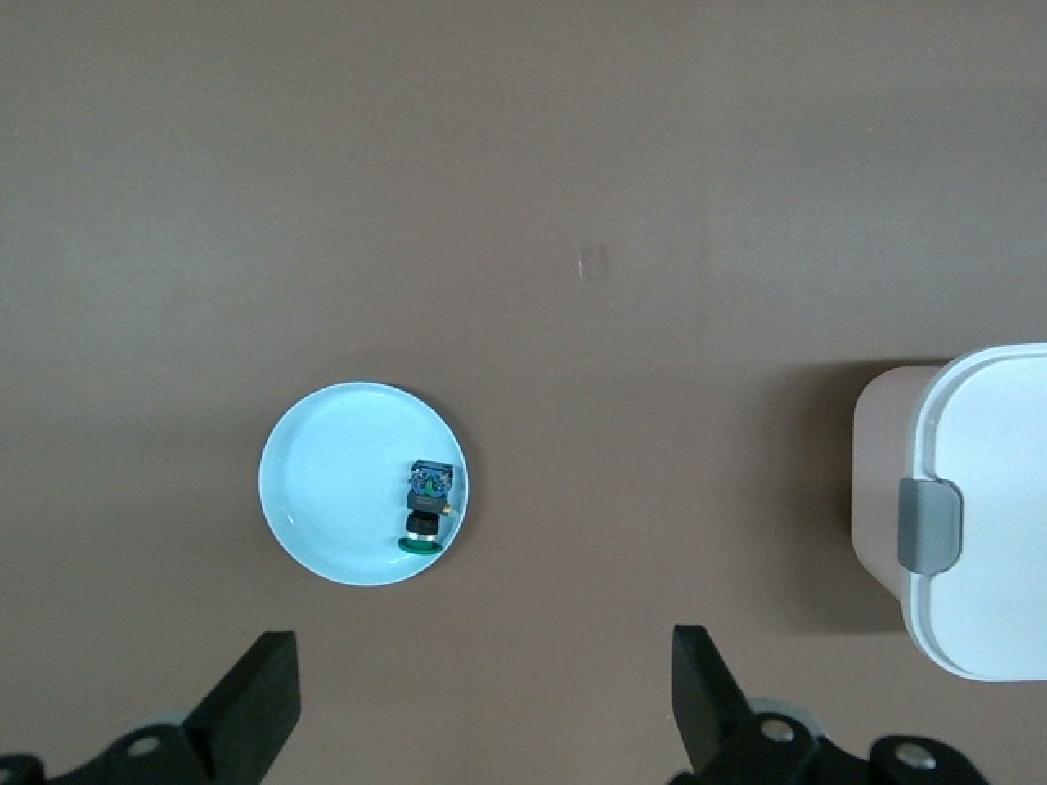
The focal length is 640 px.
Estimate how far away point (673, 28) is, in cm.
52.7
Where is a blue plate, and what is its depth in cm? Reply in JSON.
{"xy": [339, 453], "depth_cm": 56.9}
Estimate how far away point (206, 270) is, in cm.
55.1
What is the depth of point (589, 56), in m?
0.530
